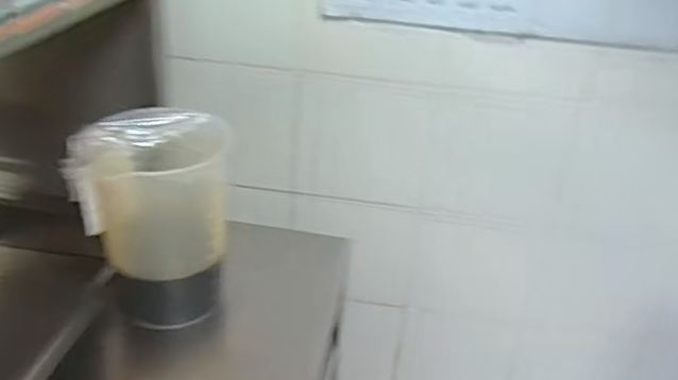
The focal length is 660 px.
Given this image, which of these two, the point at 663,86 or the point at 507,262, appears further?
the point at 507,262

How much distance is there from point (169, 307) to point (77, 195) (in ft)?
0.733

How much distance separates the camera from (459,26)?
4.304 ft

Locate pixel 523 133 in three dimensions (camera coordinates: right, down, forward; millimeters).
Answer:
(407, -126, 1448)

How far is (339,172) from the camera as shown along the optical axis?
60.45 inches

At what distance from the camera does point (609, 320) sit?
5.354 ft

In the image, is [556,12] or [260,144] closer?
[556,12]

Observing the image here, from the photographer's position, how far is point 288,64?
1.384m

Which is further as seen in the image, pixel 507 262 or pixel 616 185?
pixel 507 262

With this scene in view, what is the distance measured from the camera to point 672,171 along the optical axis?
137.8cm

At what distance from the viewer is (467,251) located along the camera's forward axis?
164.3cm

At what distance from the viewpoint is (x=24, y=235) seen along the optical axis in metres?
1.340

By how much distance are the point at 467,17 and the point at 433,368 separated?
37.39 inches

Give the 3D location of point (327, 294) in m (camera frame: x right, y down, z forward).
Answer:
(-0.020, 0.183, 1.149)

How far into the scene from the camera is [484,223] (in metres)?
1.601

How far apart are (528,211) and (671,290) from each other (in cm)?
36.7

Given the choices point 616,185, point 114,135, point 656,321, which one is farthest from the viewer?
point 656,321

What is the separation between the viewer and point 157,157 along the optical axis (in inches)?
37.92

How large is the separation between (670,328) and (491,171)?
22.91 inches

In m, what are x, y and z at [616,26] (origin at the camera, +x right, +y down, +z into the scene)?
(0.533, -0.315, 1.258)

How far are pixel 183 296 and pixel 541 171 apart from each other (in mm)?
873

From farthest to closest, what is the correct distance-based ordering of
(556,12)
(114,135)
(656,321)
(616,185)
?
(656,321), (616,185), (556,12), (114,135)

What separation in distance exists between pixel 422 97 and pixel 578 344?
2.573 ft
